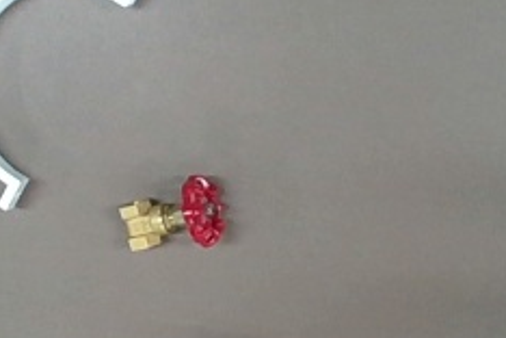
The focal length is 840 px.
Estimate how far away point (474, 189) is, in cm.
62.0
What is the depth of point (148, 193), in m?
0.63
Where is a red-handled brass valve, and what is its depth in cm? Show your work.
Position in the image: (154, 222)
Edges: (120, 216), (223, 209)
Size in the image = sqrt((223 - 120)^2 + (216 - 209)^2) = 103 px
Actual size: about 7.7 cm
Distance = focal length * actual size / size in the image = 840 * 7.7 / 103 = 62.8 cm
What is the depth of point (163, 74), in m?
0.61
